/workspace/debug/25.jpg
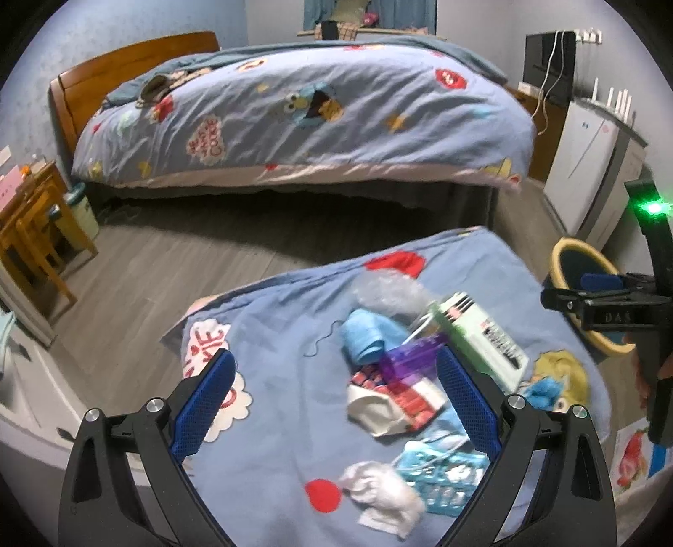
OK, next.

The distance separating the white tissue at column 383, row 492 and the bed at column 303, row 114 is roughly 66.5cm.
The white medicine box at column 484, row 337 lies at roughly 24.2cm from the camera.
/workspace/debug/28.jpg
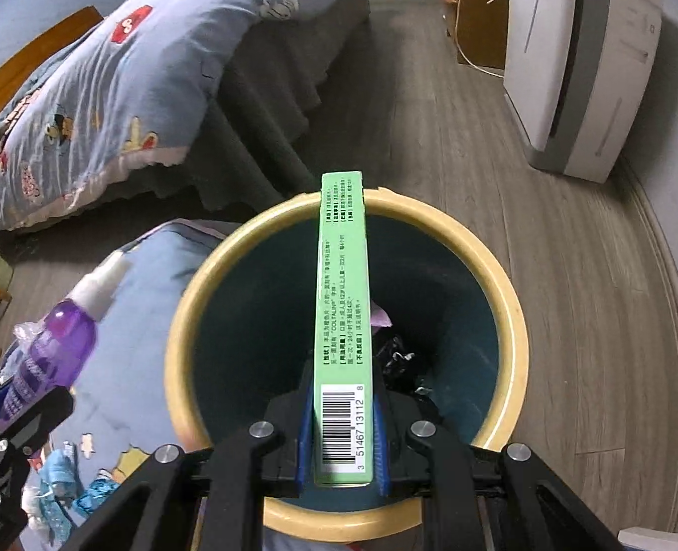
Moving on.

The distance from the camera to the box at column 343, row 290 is 10.8cm.
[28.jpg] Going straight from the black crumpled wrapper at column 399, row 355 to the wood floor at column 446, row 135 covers 57.2cm.
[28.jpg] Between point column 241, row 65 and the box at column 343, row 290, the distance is 39.5cm.
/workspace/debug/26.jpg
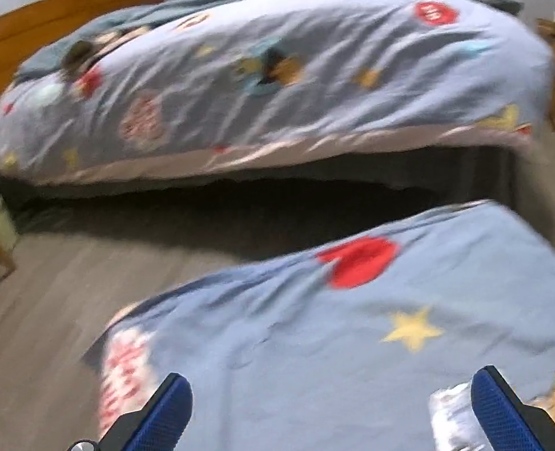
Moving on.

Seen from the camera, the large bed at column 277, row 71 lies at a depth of 60.5cm.
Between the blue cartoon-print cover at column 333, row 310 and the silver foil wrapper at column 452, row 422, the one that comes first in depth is the silver foil wrapper.
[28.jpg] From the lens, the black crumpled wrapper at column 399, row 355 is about 38.6cm away.
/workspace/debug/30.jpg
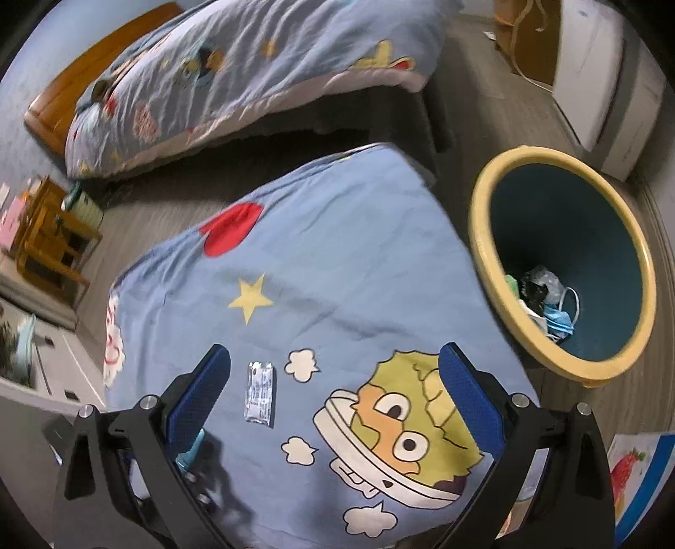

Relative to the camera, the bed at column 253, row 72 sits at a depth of 34.7cm.
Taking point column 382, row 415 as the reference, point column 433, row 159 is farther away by 26.5cm.
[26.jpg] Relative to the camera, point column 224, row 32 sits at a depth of 64.1cm.
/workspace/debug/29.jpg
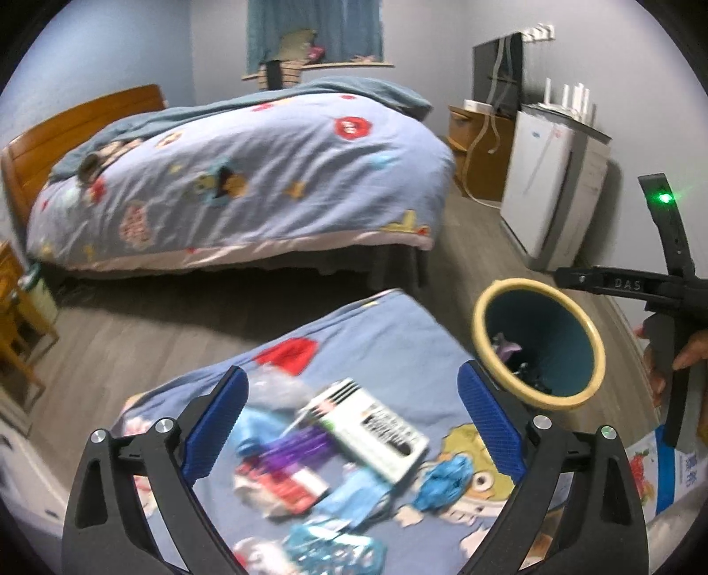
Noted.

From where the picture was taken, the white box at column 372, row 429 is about 26.4cm away.
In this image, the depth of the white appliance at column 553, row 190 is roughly 67.7cm.
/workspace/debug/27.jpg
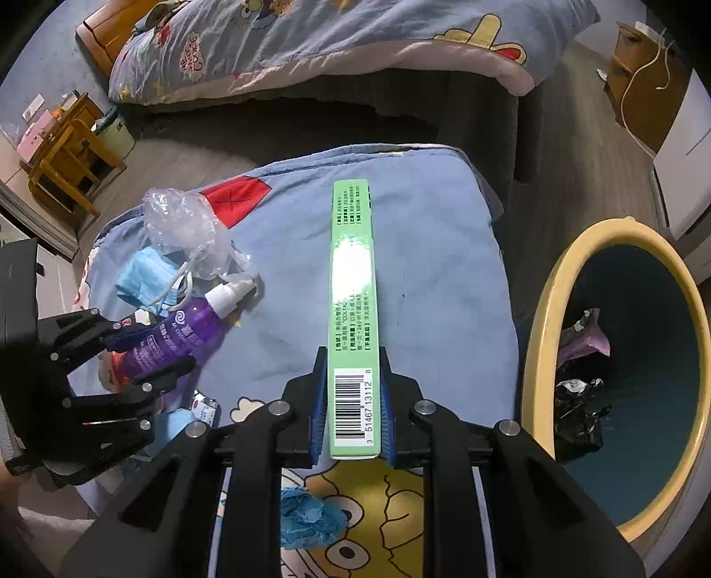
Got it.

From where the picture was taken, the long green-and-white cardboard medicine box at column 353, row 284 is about 10.8cm away.
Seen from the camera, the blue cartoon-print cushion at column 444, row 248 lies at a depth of 17.7cm.
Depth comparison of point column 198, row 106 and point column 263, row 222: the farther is point column 198, row 106.
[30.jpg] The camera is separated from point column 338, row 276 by 23.8cm.
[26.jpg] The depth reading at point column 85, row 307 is 76.3cm.
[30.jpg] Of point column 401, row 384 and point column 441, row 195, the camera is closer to point column 401, row 384.
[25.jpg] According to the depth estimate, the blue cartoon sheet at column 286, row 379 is 25.4cm from the camera.
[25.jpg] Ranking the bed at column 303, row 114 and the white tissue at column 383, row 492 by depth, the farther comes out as the bed.
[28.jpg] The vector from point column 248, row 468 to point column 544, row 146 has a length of 74.2cm.
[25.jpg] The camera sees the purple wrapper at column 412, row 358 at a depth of 23.7cm.
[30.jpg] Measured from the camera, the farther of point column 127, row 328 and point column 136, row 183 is point column 136, row 183.
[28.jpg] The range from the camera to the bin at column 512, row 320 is 17.5cm.
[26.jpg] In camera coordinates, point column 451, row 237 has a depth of 36.7cm.
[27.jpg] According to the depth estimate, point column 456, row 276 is 16.9cm from the camera.
